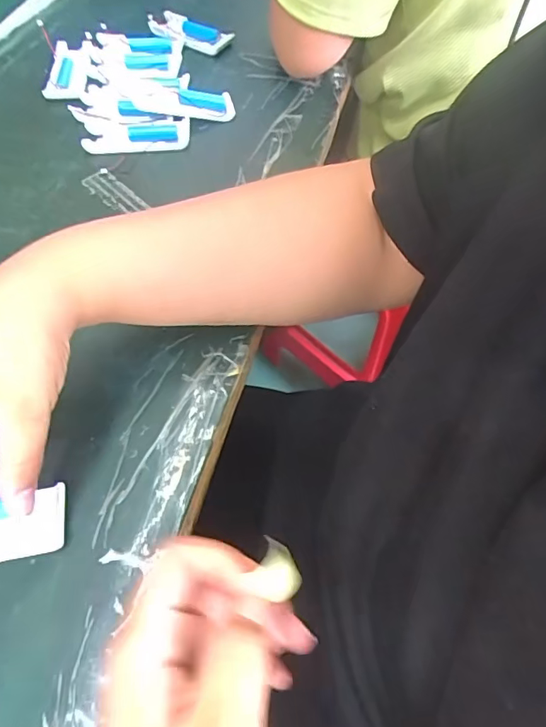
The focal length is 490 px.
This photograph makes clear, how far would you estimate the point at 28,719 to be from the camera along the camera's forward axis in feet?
0.852

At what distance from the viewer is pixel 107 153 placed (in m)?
0.490

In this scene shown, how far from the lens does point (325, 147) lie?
1.646 ft

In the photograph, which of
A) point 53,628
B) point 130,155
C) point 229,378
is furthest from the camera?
point 130,155

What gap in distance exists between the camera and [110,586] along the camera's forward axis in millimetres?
291

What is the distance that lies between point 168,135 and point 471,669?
499 mm

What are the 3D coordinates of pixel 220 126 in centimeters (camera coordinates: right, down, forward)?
(-5.5, -25.0, 51.3)

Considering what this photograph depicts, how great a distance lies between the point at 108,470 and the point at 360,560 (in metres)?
0.176

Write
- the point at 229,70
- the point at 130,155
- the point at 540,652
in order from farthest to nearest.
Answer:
1. the point at 229,70
2. the point at 130,155
3. the point at 540,652

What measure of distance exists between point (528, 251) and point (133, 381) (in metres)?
0.265

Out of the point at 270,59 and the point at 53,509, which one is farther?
the point at 270,59

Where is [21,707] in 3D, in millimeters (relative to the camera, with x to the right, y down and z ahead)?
(-135, 185, 262)

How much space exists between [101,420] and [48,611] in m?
0.120

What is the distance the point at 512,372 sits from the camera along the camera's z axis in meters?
0.239

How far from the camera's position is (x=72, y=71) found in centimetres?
54.4

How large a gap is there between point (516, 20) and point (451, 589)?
498 mm

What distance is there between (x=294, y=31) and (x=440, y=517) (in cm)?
46.3

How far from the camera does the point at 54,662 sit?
27.2 cm

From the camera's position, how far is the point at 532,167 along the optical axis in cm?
23.5

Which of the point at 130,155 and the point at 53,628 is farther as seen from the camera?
the point at 130,155

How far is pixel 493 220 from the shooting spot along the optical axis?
0.259 m

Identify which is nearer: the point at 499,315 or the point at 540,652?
the point at 540,652

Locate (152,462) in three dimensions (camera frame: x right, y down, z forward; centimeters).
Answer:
(-8.0, 6.6, 32.6)
